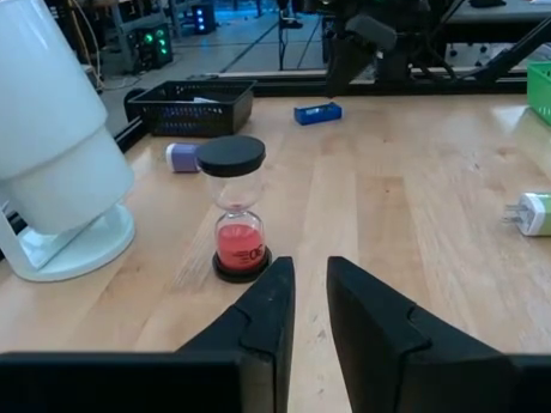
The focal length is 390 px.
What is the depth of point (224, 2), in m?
4.373
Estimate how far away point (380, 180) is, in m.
0.396
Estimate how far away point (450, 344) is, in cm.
6.0
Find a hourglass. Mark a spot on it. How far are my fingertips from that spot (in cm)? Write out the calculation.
Where the fingertips would meet: at (307, 269), depth ≈ 11.0 cm
Hourglass: at (229, 157), depth ≈ 23.9 cm
Ahead = object depth - fingertip depth = 23.9 - 11.0 = 12.9 cm
Right of the fingertips ≈ -3.6 cm
Down from the fingertips ≈ -4.6 cm
Straight-line distance = √(ahead² + right² + down²) = √(12.9² + (-3.6)² + (-4.6)²) = 14.2 cm
